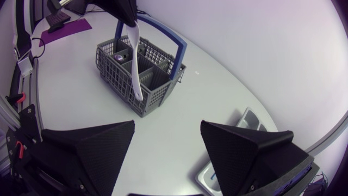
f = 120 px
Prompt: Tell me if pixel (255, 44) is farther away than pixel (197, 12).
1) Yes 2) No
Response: 2

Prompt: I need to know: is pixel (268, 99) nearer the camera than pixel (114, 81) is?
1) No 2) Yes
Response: 1

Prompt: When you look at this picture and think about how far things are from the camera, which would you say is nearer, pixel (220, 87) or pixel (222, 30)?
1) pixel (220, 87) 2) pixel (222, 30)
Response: 1

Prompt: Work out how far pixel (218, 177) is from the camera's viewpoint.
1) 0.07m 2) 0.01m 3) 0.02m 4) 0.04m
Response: 1

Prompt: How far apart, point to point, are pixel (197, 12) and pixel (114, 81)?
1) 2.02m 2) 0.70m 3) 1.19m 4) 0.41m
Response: 2

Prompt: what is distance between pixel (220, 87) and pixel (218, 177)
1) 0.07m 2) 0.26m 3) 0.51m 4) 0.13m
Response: 3

